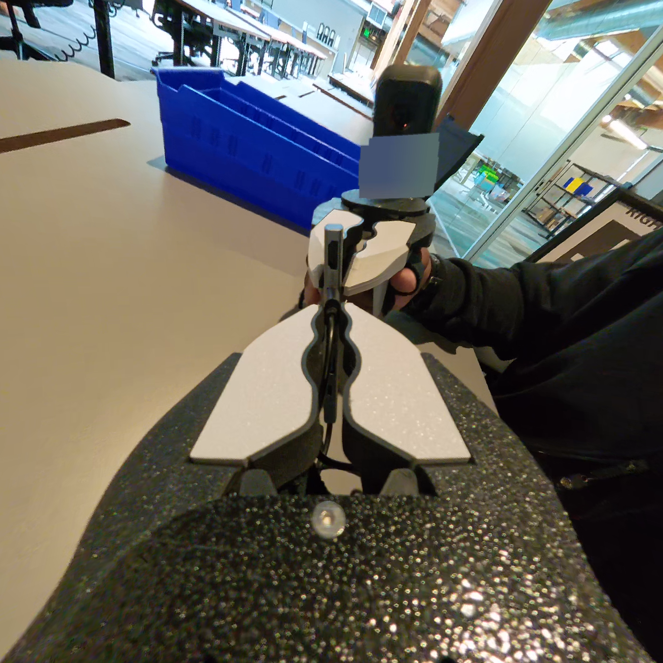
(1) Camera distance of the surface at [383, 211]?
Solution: It's about 8.6 in away.
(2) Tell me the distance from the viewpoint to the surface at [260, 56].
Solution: The depth is 170.3 in.
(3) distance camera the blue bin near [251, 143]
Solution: Looks like 13.9 in.
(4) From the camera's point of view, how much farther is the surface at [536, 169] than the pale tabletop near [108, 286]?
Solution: Roughly 97.2 in.
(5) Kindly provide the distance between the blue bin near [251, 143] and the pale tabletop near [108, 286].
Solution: Straight line: 9.9 in.
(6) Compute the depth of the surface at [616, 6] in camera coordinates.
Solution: I'd say 111.1 in.
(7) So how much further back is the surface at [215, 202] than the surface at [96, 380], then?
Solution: Approximately 7.9 in.
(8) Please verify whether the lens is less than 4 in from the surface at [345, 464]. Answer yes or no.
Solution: no
